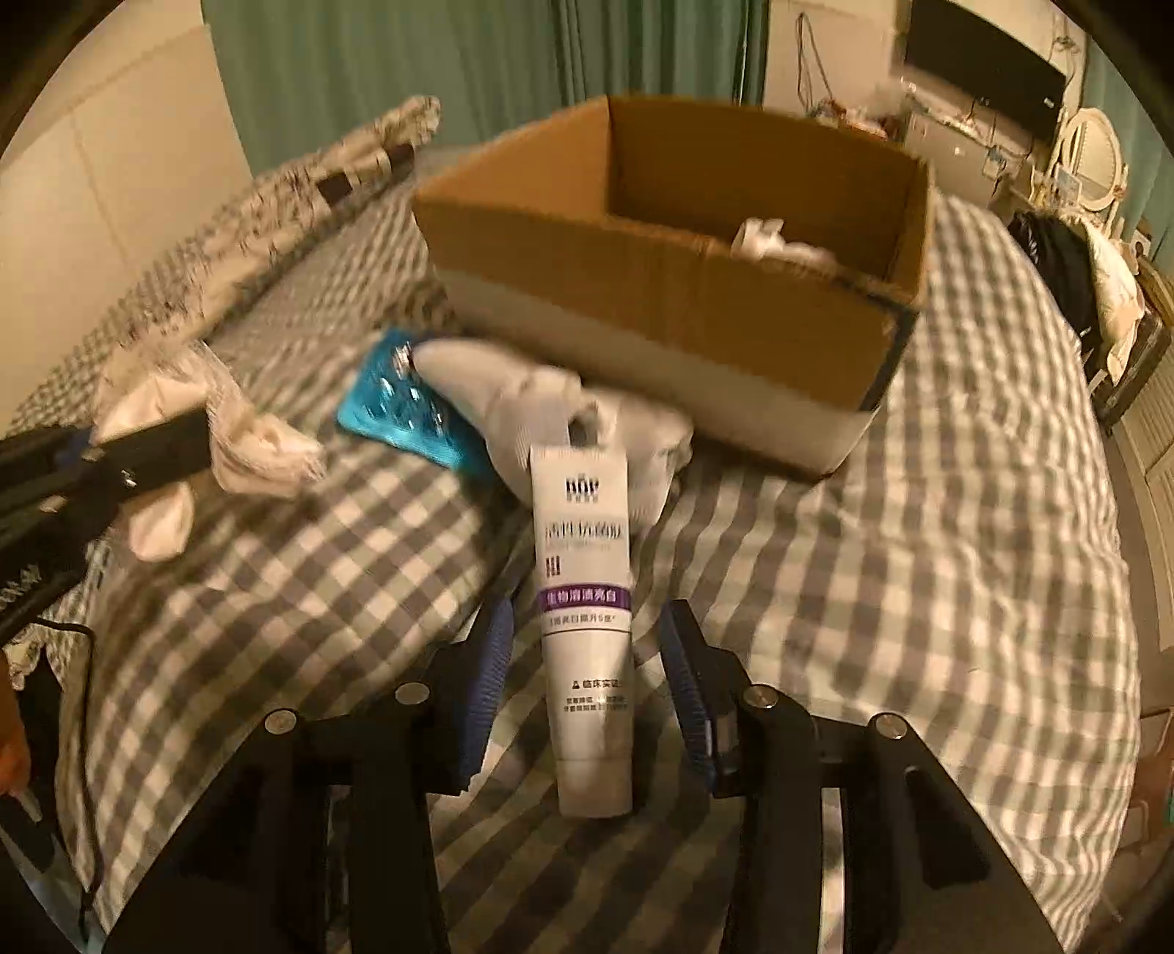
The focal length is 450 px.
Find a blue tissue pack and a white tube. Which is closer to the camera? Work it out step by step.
Blue tissue pack: pixel (389, 405), depth ≈ 19.0 cm
White tube: pixel (580, 488), depth ≈ 13.3 cm
Comparison: 13.3 < 19.0
Closer to the camera: white tube
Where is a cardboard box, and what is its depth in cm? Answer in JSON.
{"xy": [580, 240], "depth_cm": 13.8}
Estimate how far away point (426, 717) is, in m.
0.07
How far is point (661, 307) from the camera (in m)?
0.14
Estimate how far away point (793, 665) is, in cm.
11.2
